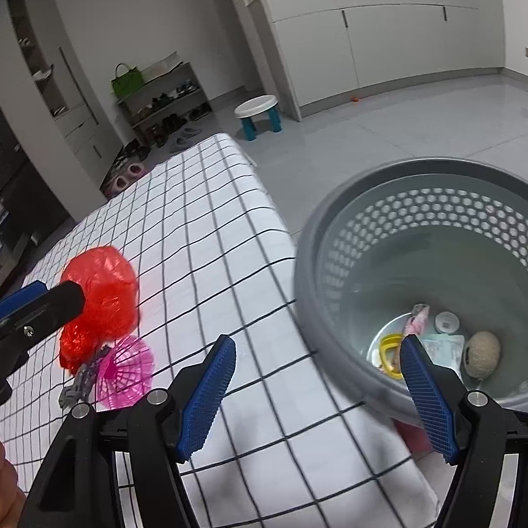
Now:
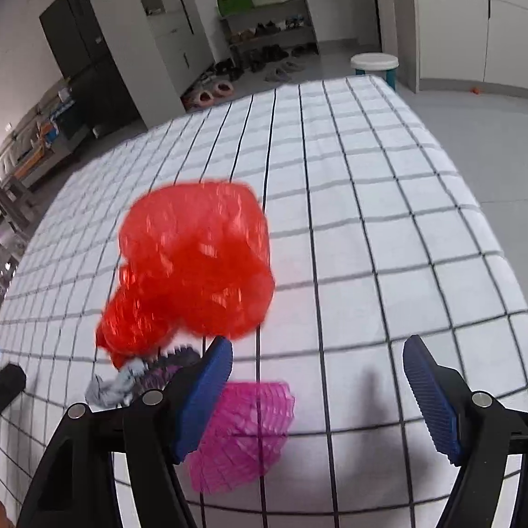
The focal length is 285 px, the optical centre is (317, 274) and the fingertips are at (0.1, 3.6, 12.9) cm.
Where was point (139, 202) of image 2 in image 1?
[65, 271]
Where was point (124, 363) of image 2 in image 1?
[77, 369]
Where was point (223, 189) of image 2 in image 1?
[98, 250]
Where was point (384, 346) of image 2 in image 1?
[195, 309]
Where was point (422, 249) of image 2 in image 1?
[219, 247]
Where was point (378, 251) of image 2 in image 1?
[194, 259]
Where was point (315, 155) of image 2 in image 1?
[169, 213]
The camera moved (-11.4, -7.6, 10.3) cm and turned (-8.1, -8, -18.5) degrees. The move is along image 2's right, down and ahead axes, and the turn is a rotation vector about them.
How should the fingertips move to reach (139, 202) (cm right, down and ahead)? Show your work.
Match in image 1: (65, 271)
Lens distortion: too large to triangulate
Depth by eye ~ 13.7 cm
Right of the camera ~ -10.2 cm
Down from the camera ~ -4.2 cm
From the fingertips = (right, down, depth) - fingertips = (-10.2, -4.2, 13.7) - (0.1, 3.6, 12.9) = (-10.3, -7.8, 0.8) cm
Would the fingertips close on that exact spot? no
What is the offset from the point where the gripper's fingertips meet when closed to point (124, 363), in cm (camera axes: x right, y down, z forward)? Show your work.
Match in image 1: (77, 369)
Lens distortion: too large to triangulate
Depth by eye ~ 16.0 cm
Right of the camera ~ -13.6 cm
Down from the camera ~ 6.2 cm
From the fingertips = (right, down, depth) - fingertips = (-13.6, 6.2, 16.0) - (0.1, 3.6, 12.9) = (-13.7, 2.6, 3.1) cm
Would the fingertips close on that exact spot? no
